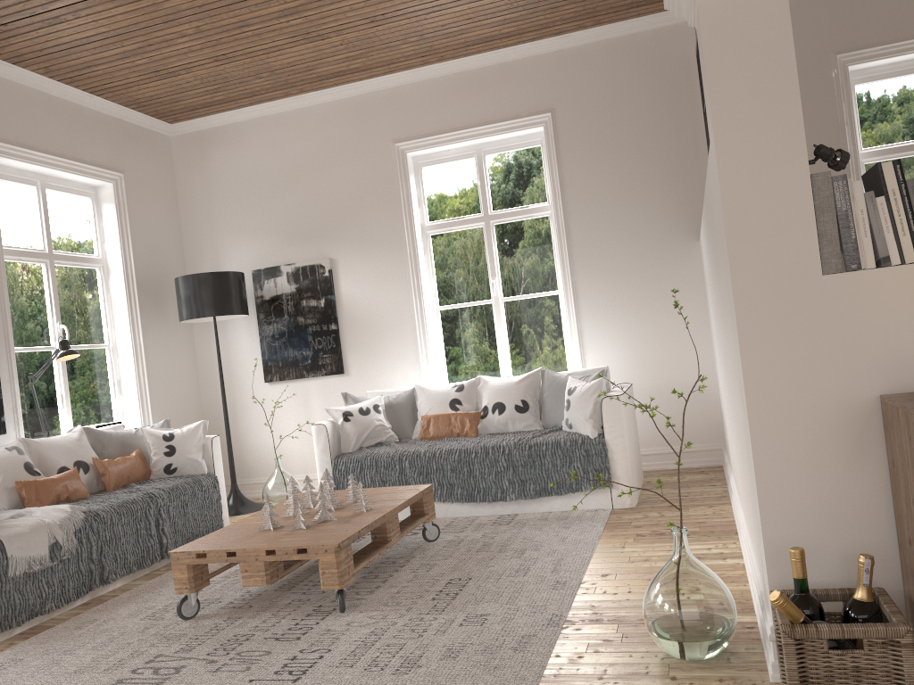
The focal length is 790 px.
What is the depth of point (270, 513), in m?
3.486
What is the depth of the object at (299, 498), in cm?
377.6
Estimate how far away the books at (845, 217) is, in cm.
218.9
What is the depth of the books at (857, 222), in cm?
218.7
